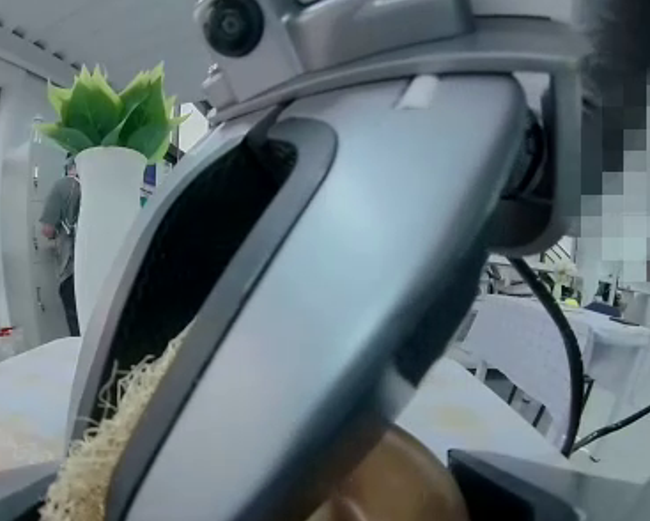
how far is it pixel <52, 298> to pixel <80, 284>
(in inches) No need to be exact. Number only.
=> 81
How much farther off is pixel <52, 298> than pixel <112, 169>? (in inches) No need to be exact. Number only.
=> 44
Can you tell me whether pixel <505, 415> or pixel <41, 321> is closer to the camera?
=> pixel <505, 415>
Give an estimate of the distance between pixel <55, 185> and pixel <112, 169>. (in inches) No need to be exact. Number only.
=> 86
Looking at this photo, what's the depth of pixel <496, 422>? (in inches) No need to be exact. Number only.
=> 7
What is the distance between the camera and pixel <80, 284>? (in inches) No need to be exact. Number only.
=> 8
